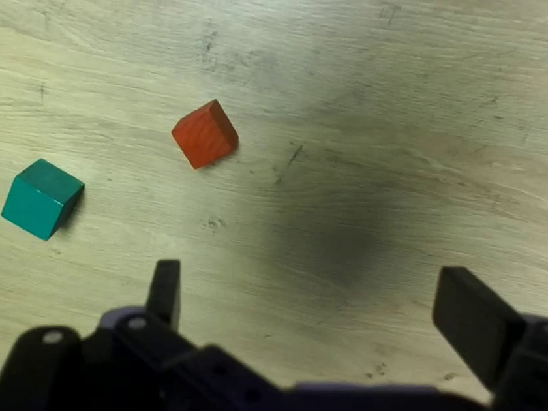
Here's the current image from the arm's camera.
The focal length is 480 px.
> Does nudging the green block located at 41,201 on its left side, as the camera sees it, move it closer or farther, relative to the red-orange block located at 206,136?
closer
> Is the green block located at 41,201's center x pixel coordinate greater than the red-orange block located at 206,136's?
no
